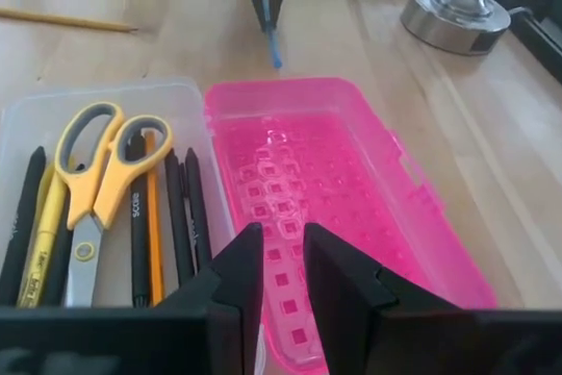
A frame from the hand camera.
Question: Would the fingertips end up beyond the yellow-handled scissors seen at (96,188) if the gripper moved forward exactly 6 cm? Write 1 for yes and 0 for no.
Answer: 0

Question: In the frame, are the jaws right or left of the yellow-handled scissors seen at (96,188)?
Answer: right

Question: would moving the gripper left put more distance between it and the black pen seen at (8,286)? Write 1 for yes and 0 for no.
Answer: 0

Question: In image coordinates, is the end effector's position right of the yellow marker seen at (33,282)? Write 1 for yes and 0 for no.
Answer: 1

Question: Direction in the image for moving the yellow-handled scissors seen at (96,188) to the yellow marker seen at (33,282)? Answer up or down.
Answer: down

